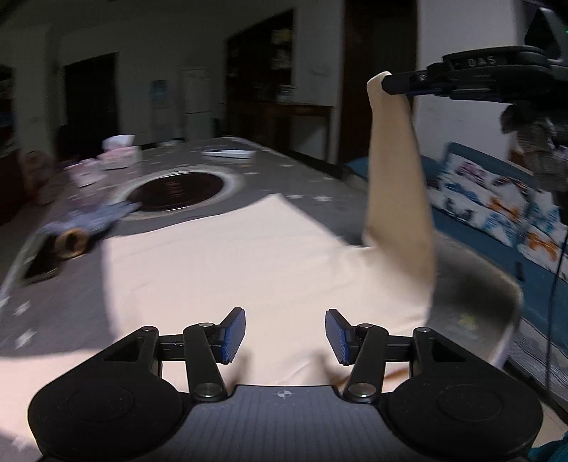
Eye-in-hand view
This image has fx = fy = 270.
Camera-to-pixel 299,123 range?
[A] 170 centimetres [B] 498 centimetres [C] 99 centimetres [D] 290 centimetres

[D]

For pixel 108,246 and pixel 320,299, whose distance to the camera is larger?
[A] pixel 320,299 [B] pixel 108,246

[B]

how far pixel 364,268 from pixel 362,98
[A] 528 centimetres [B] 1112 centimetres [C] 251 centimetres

[C]

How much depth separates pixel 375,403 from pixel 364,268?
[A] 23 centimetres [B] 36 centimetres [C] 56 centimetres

[A]

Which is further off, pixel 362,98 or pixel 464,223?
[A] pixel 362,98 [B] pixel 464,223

[A]

